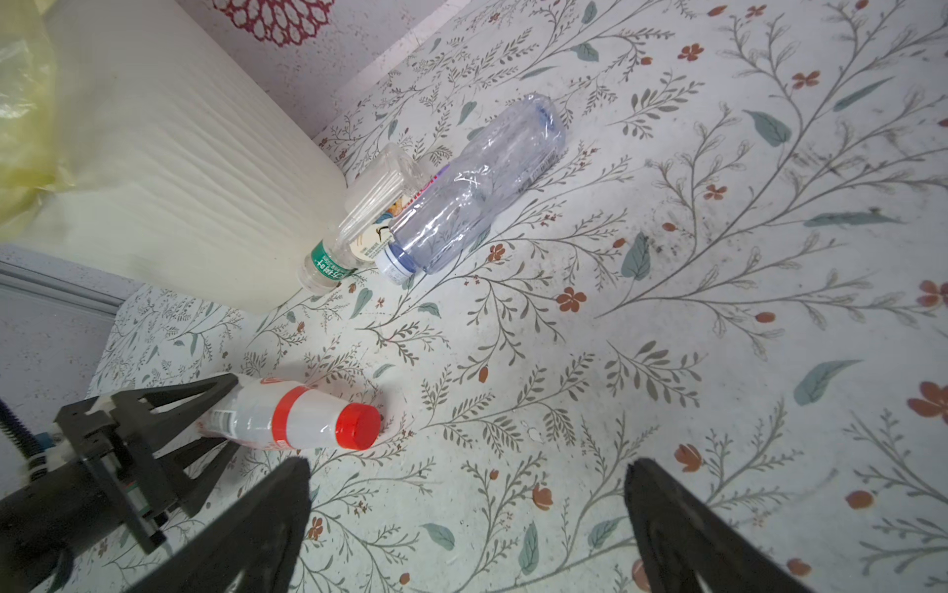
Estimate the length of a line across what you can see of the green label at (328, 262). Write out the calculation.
Physical size ~ 3.9 cm
Opposite edges: (313, 250), (345, 276)
Size in pixels = sqrt((345 - 313)**2 + (276 - 250)**2) = 41 px
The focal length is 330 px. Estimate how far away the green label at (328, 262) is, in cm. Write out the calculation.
Depth = focal length * physical size / size in pixels = 330 * 3.9 / 41 = 31.4 cm
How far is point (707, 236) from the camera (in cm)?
20.4
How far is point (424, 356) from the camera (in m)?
0.273
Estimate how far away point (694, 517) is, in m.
0.070
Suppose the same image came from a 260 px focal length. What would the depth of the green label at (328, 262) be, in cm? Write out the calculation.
Depth = focal length * physical size / size in pixels = 260 * 3.9 / 41 = 24.7 cm
